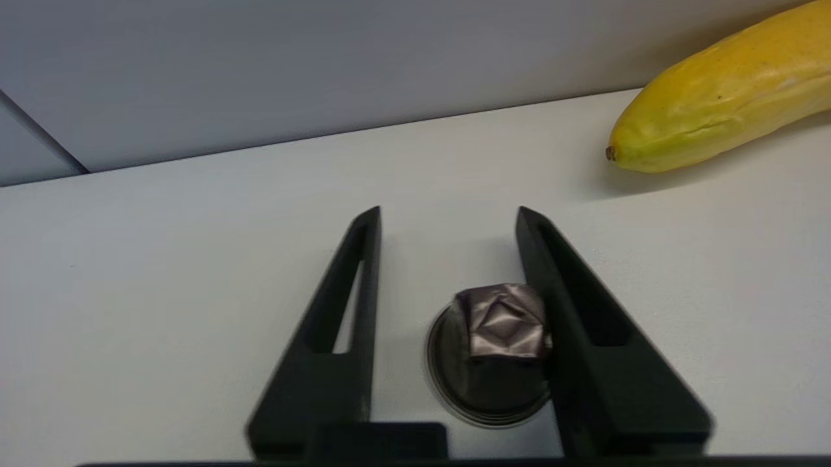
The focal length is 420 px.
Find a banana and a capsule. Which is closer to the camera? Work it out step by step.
Banana: at (721, 98), depth ≈ 12.3 cm
Capsule: at (496, 353), depth ≈ 8.3 cm
Compare the depths: 8.3 < 12.3
Closer to the camera: capsule
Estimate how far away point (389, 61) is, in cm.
15.1
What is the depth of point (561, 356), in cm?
8.4
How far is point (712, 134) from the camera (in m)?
0.126
